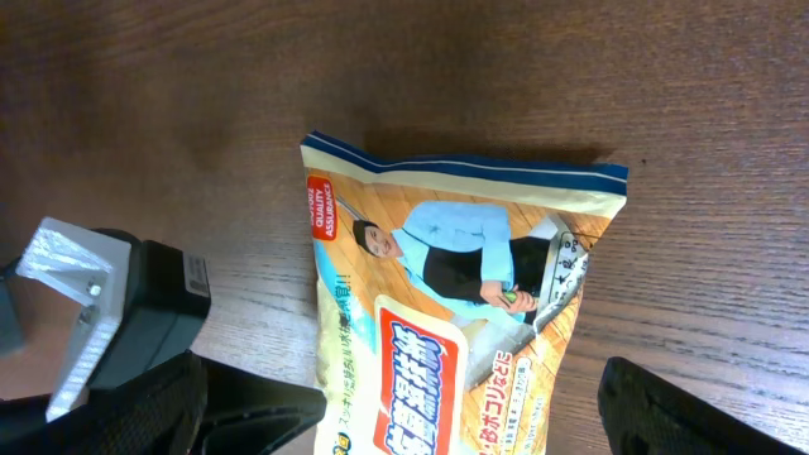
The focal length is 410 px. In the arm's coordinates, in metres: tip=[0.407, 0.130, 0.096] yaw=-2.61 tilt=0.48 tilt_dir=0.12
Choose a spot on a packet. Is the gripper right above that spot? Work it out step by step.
Packet: pixel (456, 235)
Where the gripper would land: (479, 282)
Error right in the image ≈ -0.009 m
Error up in the image ≈ 0.017 m
Image right, in the arm's axes = (cos(yaw), sin(yaw)) = (cos(-2.61), sin(-2.61)) = (-0.862, -0.507)
Image up, in the arm's axes = (-sin(yaw), cos(yaw)) = (0.507, -0.862)
Move = error right × image right + error up × image up = -0.009 × (-0.862, -0.507) + 0.017 × (0.507, -0.862) = (0.016, -0.010) m
Goal = tip + move = (0.407, 0.130) + (0.016, -0.010) = (0.423, 0.120) m
Length of the move = √(0.016² + (-0.010)²) = 0.019 m
Lined up (within 0.02 m)? 0.019 < 0.02, so yes
